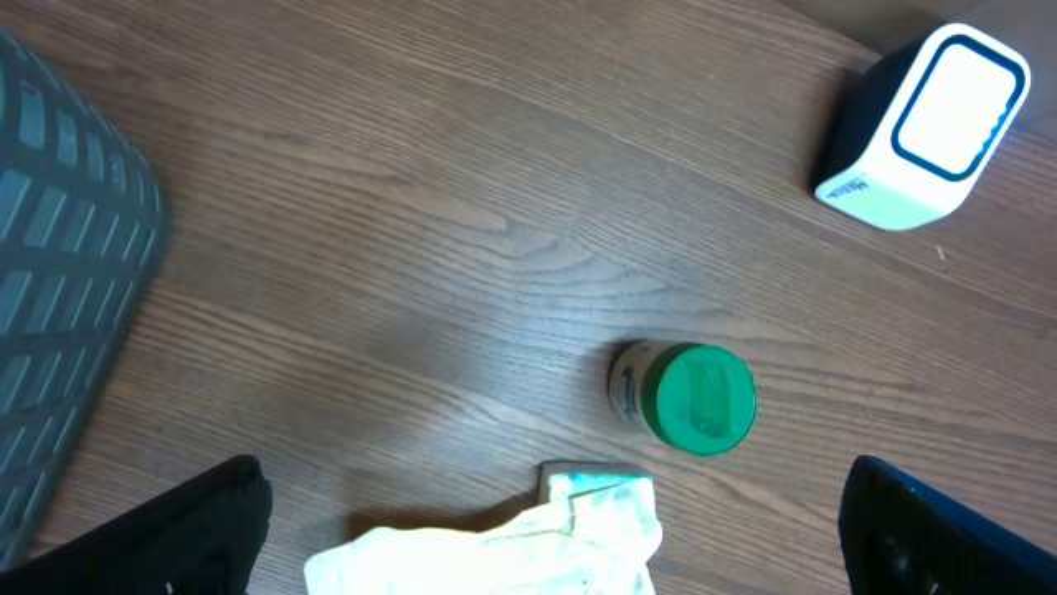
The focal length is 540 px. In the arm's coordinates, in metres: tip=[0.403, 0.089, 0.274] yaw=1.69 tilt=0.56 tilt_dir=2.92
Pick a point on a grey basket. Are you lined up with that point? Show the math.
Grey basket: at (83, 207)
Where the gripper would land: (444, 375)
Offset right in the image ≈ -0.159 m
Offset up in the image ≈ 0.078 m
Image right, in the arm's axes = (cos(yaw), sin(yaw)) = (cos(1.69), sin(1.69)) = (-0.119, 0.993)
Image up, in the arm's axes = (-sin(yaw), cos(yaw)) = (-0.993, -0.119)
Move = offset right · image right + offset up · image up = -0.159 · (-0.119, 0.993) + 0.078 · (-0.993, -0.119) = (-0.059, -0.167) m
New position = tip + move = (0.403, 0.089) + (-0.059, -0.167) = (0.344, -0.078) m
Length of the move = √((-0.059)² + (-0.167)²) = 0.177 m
Lined up (within 0.02 m)? 0.177 ≥ 0.02, so no
